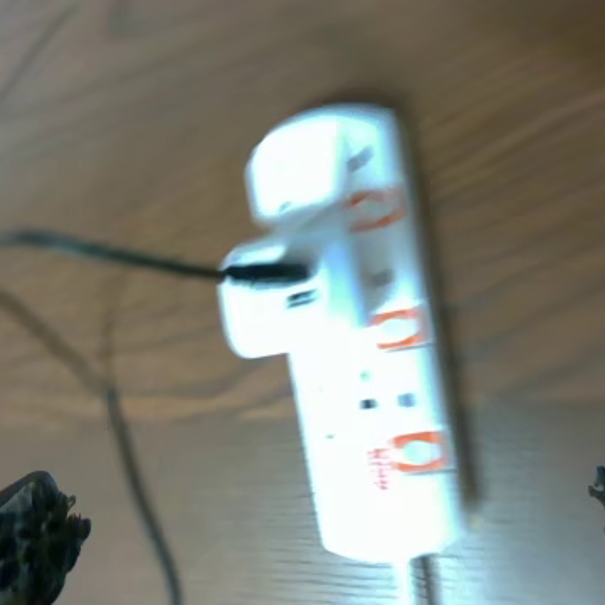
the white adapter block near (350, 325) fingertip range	12.9 centimeters
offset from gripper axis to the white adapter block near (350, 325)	right 1.2 centimeters; down 3.0 centimeters
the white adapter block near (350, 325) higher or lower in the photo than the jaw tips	higher
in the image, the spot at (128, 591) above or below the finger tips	below
